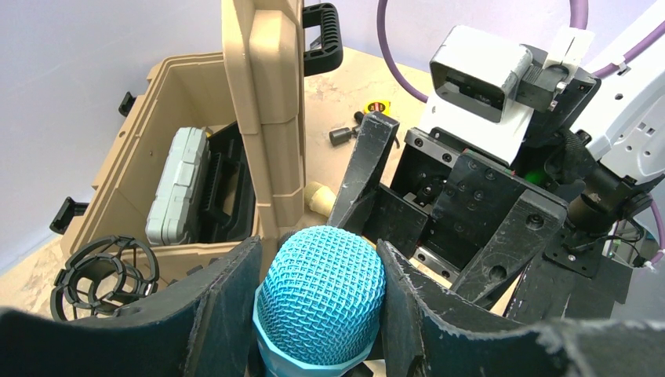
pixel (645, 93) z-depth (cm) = 26.3
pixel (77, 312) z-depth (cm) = 32.8
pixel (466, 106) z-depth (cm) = 18.3
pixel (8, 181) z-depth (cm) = 55.1
